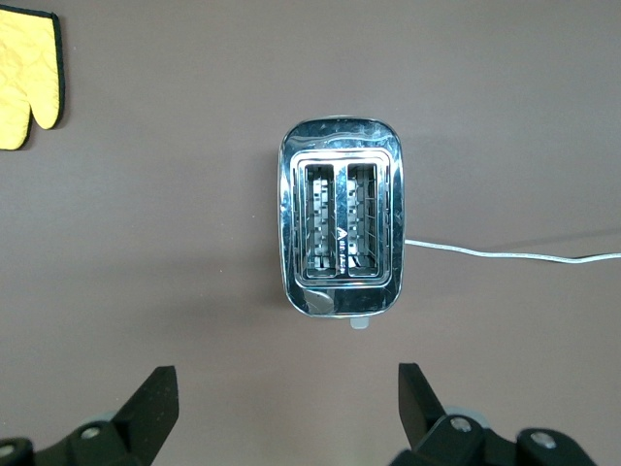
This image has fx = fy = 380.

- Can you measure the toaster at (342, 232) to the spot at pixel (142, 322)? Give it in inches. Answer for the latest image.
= 16.7
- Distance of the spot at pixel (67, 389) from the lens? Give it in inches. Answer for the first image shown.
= 26.7
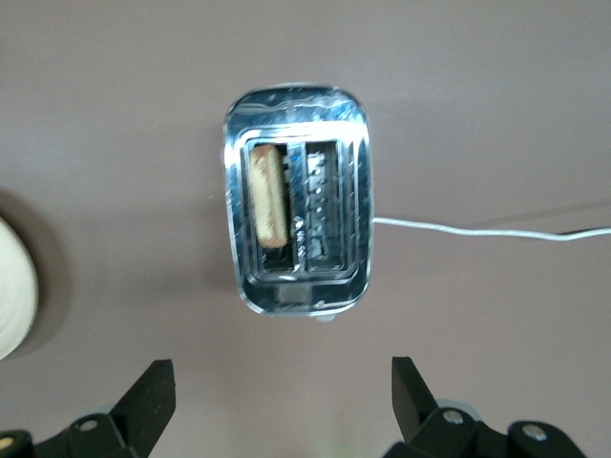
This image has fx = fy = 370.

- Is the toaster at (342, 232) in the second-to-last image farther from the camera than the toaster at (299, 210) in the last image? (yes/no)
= Yes
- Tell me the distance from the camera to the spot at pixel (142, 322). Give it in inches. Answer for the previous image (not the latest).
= 26.2
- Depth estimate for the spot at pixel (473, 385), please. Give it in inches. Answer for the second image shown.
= 25.3
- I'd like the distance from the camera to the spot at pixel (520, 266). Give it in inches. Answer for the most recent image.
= 23.5
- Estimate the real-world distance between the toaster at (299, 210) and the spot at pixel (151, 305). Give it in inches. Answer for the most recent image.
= 13.9
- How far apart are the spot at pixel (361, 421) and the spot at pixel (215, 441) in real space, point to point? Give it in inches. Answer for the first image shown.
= 10.7
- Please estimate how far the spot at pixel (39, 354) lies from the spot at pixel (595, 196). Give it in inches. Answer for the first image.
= 40.0
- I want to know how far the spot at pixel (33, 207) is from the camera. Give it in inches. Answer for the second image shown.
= 22.5
